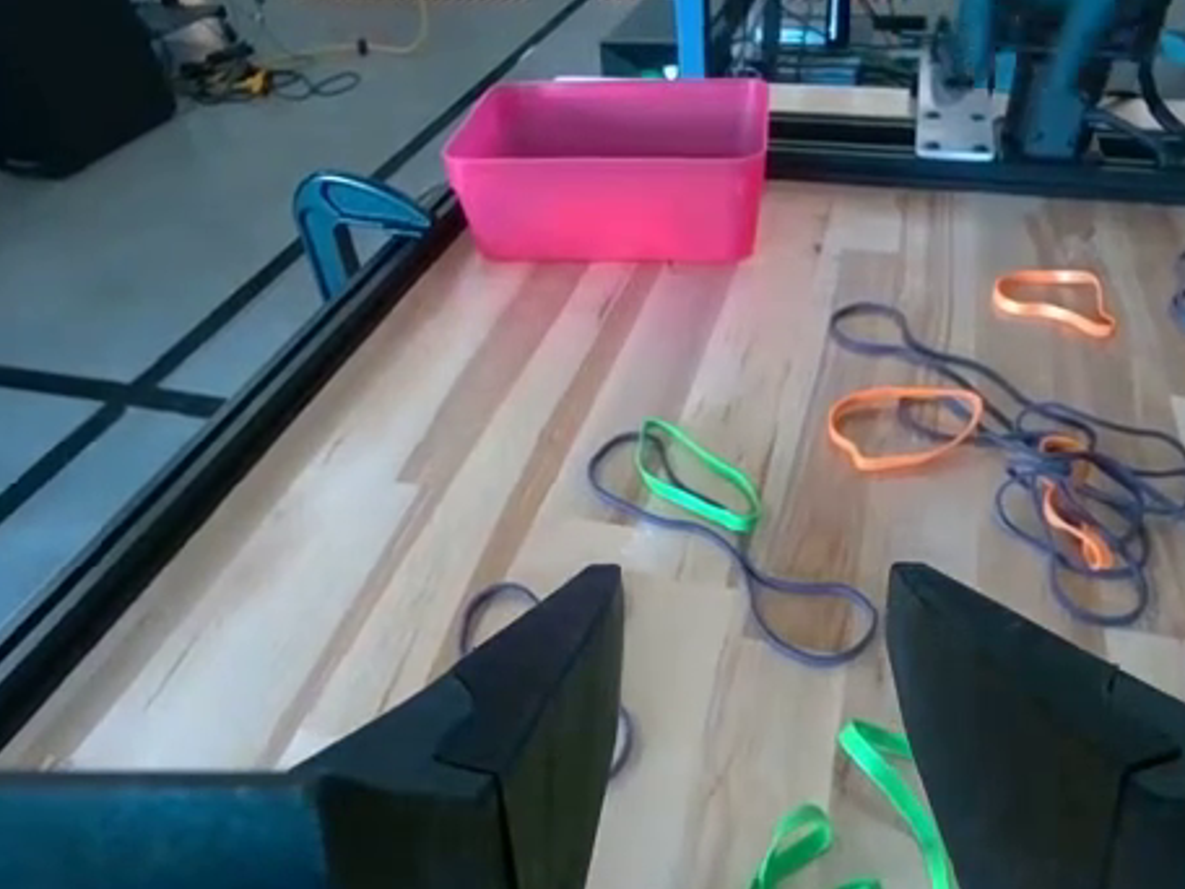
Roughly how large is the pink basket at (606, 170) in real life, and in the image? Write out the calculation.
Real size: about 17.5 cm
Edge pixels: (448, 171), (762, 171)
Apparent size = 762 - 448 = 314 px
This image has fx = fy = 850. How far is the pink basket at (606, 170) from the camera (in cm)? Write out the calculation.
Depth = focal length * real size / apparent size = 850 * 17.5 / 314 = 47.4 cm
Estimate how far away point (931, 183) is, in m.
0.554
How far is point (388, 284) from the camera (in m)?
0.472
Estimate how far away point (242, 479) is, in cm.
37.5
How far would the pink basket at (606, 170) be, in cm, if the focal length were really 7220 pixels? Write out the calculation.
Depth = focal length * real size / apparent size = 7220 * 17.5 / 314 = 402.4 cm
